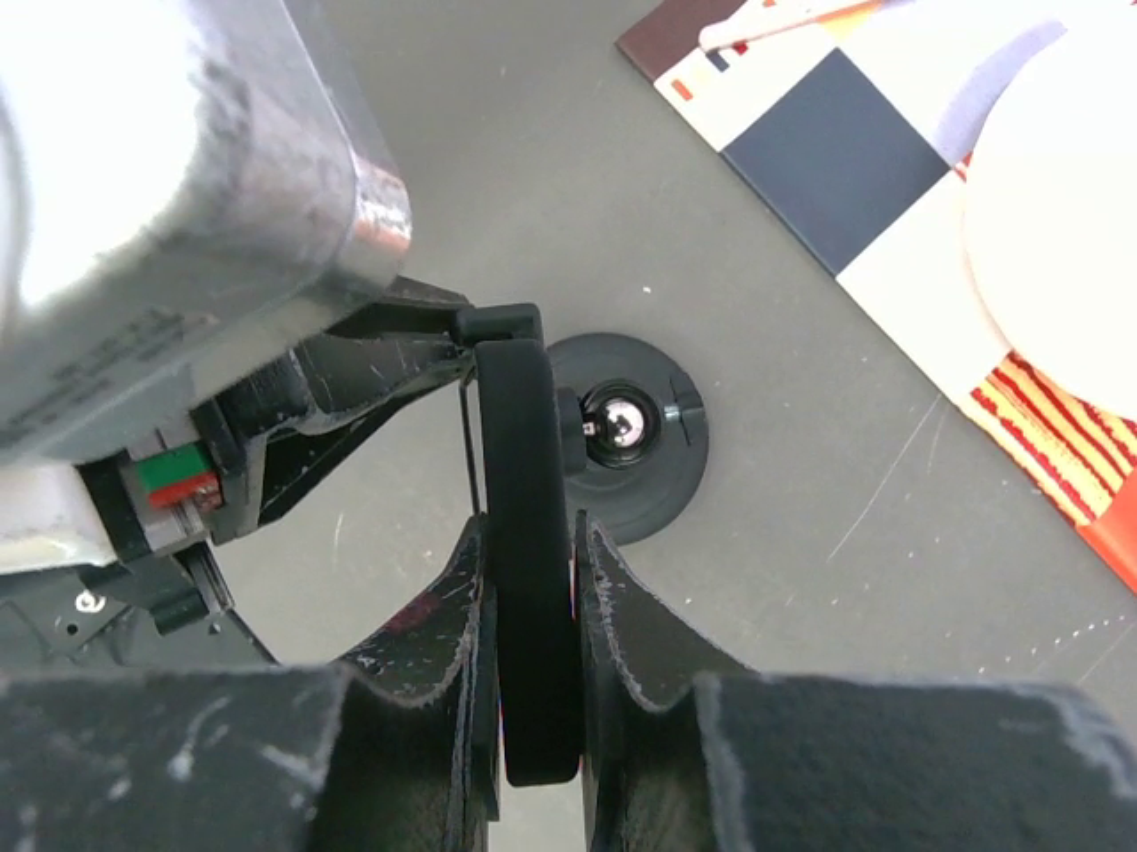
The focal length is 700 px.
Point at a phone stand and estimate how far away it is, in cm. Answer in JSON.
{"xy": [667, 489], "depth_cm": 36.3}
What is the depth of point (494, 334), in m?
0.182
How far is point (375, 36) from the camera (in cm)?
38.0
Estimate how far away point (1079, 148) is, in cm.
35.4
